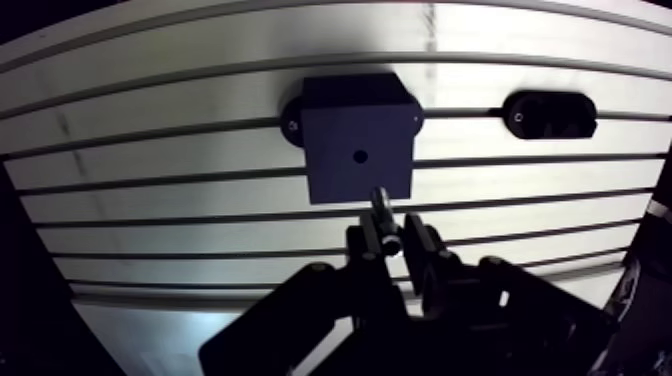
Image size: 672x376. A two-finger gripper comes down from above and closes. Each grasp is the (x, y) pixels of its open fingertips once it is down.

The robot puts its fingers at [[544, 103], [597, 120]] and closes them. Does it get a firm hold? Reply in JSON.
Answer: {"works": false, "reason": "finger_hits_object"}

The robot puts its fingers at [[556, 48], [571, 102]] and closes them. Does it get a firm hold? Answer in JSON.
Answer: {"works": false, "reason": "finger_hits_object"}

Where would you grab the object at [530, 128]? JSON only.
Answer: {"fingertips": [[543, 79], [556, 145]]}

